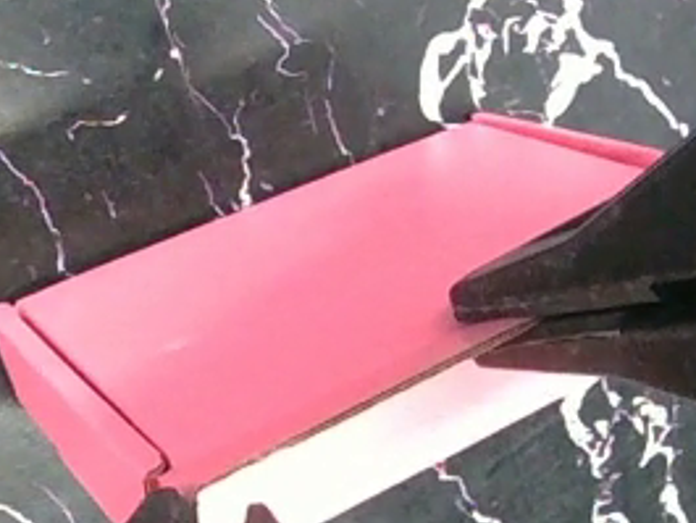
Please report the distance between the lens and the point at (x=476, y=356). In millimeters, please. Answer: It's 176 millimeters away.
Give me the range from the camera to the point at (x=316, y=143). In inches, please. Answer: Its depth is about 10.2 inches.
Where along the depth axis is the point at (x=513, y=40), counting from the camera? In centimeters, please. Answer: Around 28.3 centimeters.
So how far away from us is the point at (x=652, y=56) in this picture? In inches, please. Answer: I'd estimate 12.1 inches.
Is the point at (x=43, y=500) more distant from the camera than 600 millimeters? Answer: nope
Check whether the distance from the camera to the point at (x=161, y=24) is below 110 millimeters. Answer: nope
